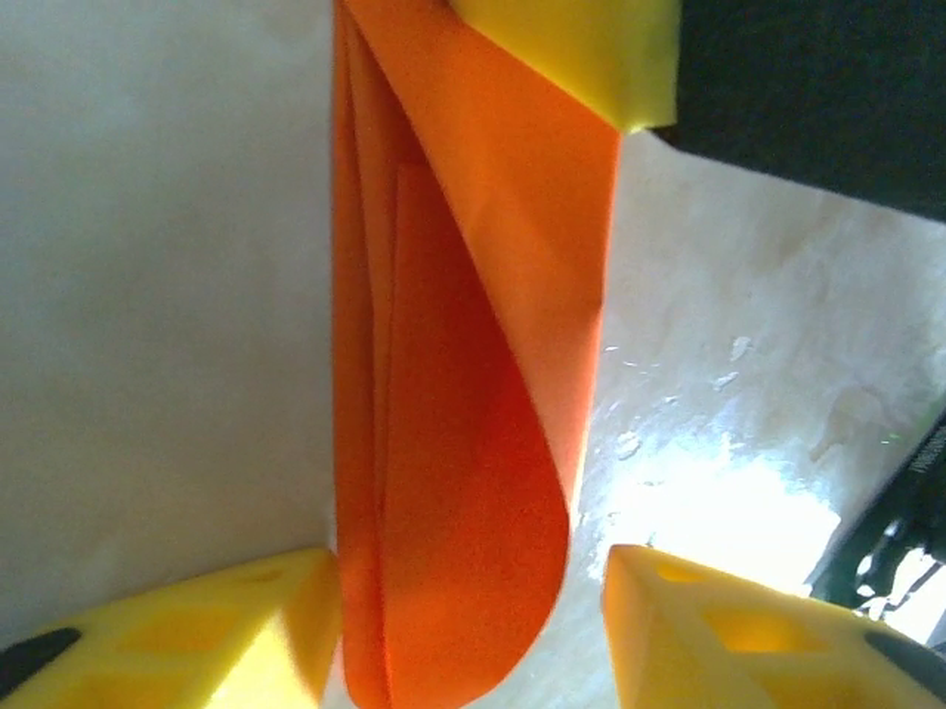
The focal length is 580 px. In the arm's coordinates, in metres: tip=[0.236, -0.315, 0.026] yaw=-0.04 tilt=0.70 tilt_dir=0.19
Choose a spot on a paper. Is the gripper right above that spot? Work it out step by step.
Paper: at (458, 443)
Where the gripper would land: (434, 544)
Offset right in the picture ≈ 0.006 m
Offset up in the picture ≈ 0.017 m
Picture right, in the arm's axes = (cos(yaw), sin(yaw)) = (cos(-0.04), sin(-0.04)) = (0.999, -0.040)
Picture up, in the arm's axes = (-sin(yaw), cos(yaw)) = (0.040, 0.999)
Move = offset right × picture right + offset up × picture up = 0.006 × (0.999, -0.040) + 0.017 × (0.040, 0.999) = (0.007, 0.017) m
Goal = tip + move = (0.236, -0.315) + (0.007, 0.017) = (0.243, -0.298) m
Distance to move = √(0.007² + 0.017²) = 0.018 m
Lined up (within 0.02 m)? 0.018 < 0.02, so yes
